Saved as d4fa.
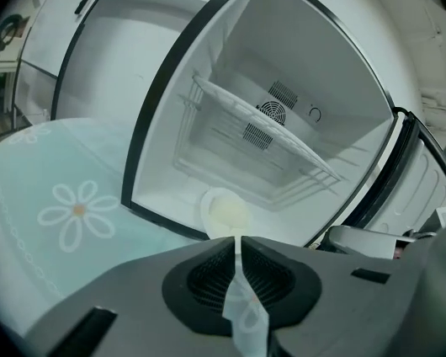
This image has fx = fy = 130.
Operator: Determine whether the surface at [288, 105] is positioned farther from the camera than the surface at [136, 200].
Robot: Yes.
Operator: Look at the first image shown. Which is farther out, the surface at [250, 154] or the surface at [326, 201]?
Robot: The surface at [250, 154].
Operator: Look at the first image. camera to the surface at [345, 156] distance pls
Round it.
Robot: 22 centimeters.
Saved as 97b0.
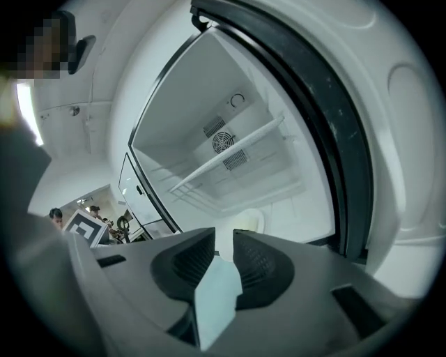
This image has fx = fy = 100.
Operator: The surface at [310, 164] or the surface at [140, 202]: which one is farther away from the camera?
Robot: The surface at [140, 202].
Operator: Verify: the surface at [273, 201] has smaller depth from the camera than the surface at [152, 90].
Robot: No.
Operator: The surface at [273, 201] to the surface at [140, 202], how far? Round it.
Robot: 157 centimeters.
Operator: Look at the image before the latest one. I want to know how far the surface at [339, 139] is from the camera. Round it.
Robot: 25 centimeters.
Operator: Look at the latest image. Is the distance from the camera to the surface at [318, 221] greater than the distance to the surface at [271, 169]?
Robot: No.
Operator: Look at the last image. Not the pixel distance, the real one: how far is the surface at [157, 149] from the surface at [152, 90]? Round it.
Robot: 21 centimeters.
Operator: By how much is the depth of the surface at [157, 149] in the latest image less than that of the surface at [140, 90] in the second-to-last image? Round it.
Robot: 27 centimeters.
